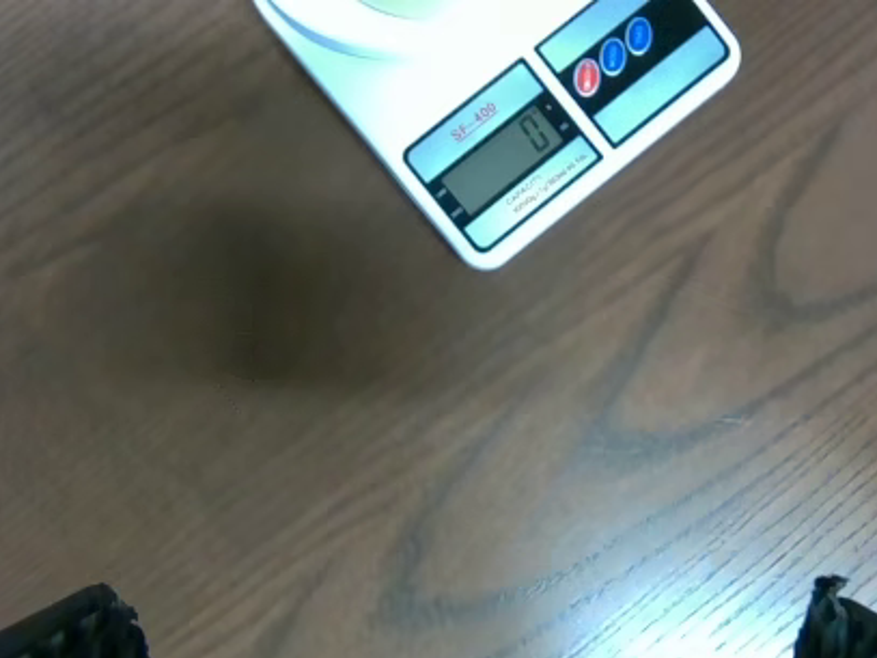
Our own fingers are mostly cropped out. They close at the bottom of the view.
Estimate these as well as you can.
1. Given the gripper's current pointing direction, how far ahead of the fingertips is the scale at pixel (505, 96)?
approx. 25.0 cm
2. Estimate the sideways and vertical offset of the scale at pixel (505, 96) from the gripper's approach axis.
1.5 cm to the right, 5.3 cm up
